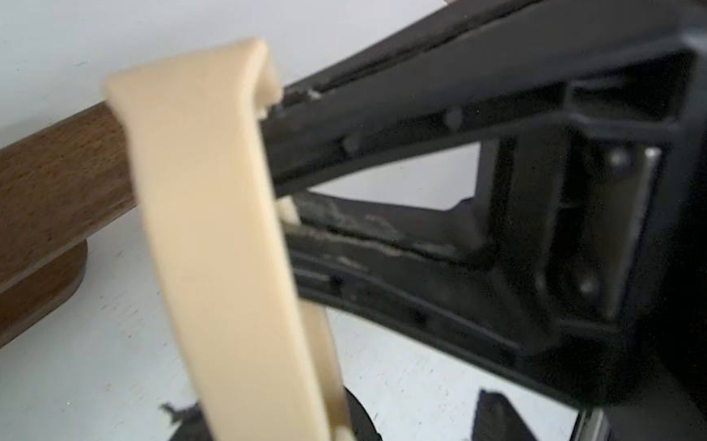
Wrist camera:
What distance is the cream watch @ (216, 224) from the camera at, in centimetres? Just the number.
6.0
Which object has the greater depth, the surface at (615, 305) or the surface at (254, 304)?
surface at (615, 305)
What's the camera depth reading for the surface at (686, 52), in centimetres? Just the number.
6.7
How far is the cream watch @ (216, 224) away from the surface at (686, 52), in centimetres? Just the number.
6.1
